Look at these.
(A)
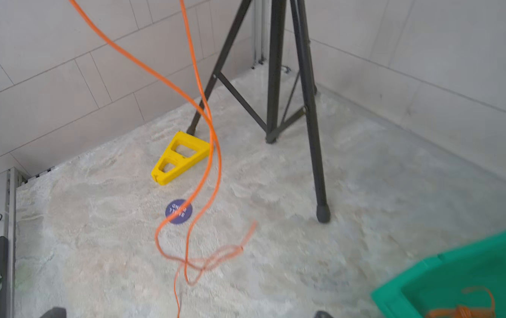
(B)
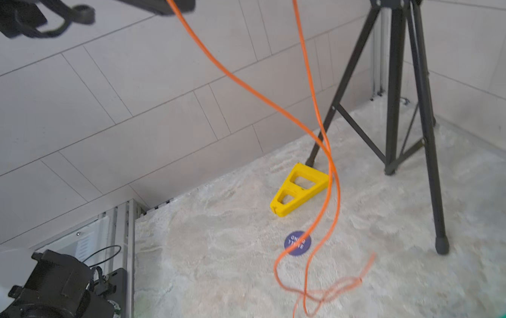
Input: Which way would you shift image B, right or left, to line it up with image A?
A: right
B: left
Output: B
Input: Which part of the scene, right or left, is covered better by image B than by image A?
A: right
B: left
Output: B
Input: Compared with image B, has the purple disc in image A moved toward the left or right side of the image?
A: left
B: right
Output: A
